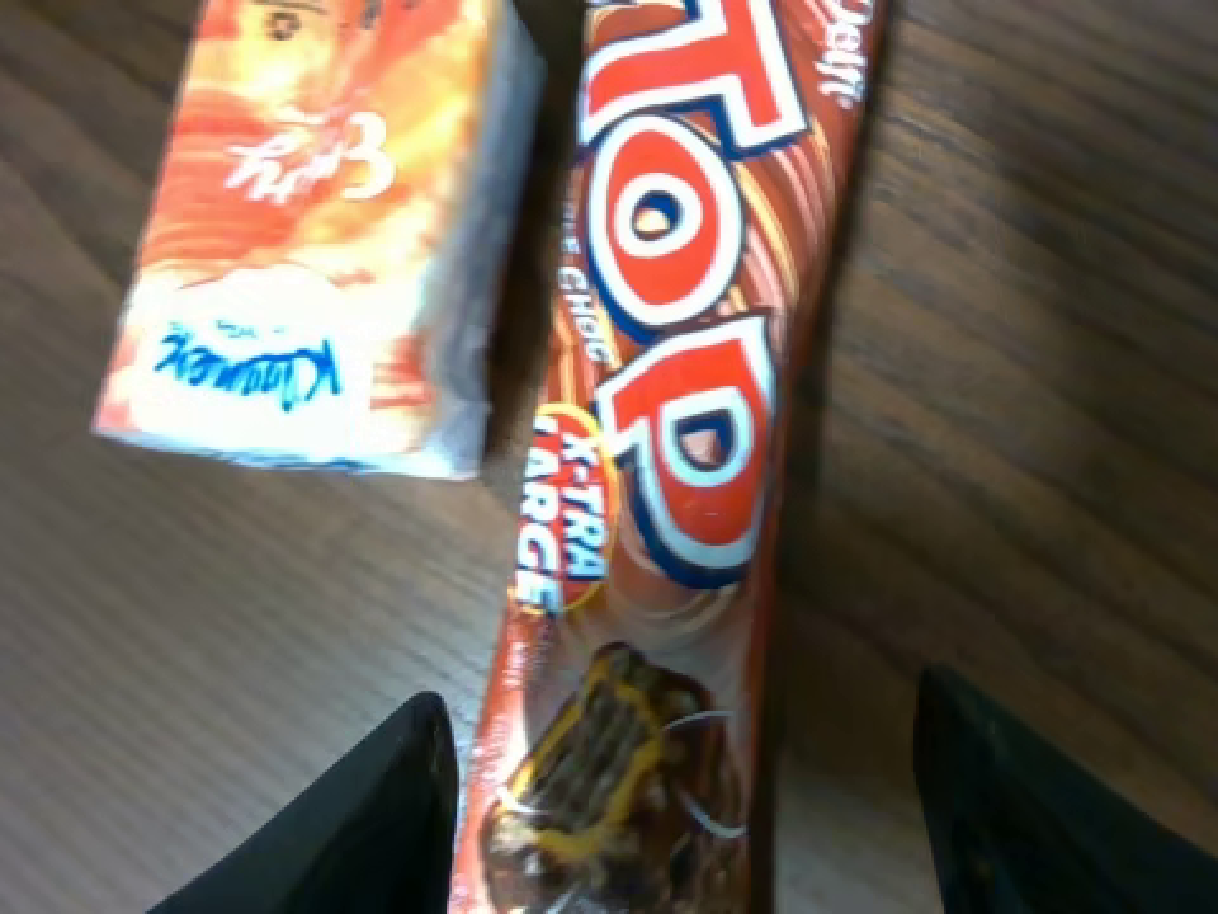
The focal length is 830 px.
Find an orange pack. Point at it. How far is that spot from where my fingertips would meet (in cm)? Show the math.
Where the fingertips would meet: at (660, 756), depth ≈ 9.5 cm
Orange pack: at (333, 206), depth ≈ 11.0 cm
Forward = object depth - fingertip depth = 11.0 - 9.5 = 1.5 cm
Right of the fingertips ≈ -4.4 cm
Down from the fingertips ≈ -6.8 cm
Total distance = √(forward² + right² + down²) = √(1.5² + (-4.4)² + (-6.8)²) = 8.2 cm
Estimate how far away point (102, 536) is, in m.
0.143
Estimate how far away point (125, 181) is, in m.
0.153
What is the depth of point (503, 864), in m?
0.109
